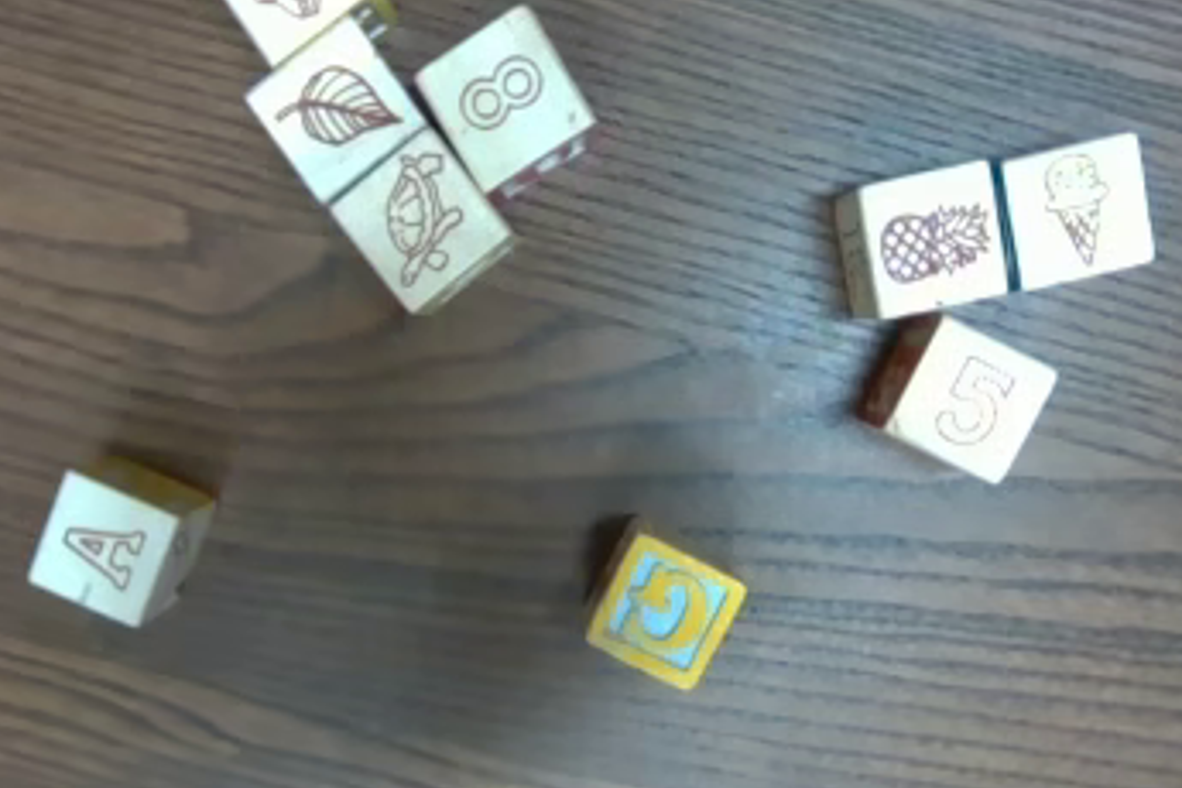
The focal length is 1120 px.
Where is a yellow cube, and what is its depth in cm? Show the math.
Location: (662, 601)
Edge pixels: (605, 581), (720, 642)
Span in the image = sqrt((720 - 605)^2 + (642 - 581)^2) = 130 px
Real span: about 3.1 cm
Distance from the camera = focal length * real span / span in the image = 1120 * 3.1 / 130 = 26.7 cm
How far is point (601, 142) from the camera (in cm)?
27.7
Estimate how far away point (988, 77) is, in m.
0.271
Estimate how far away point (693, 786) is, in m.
0.305
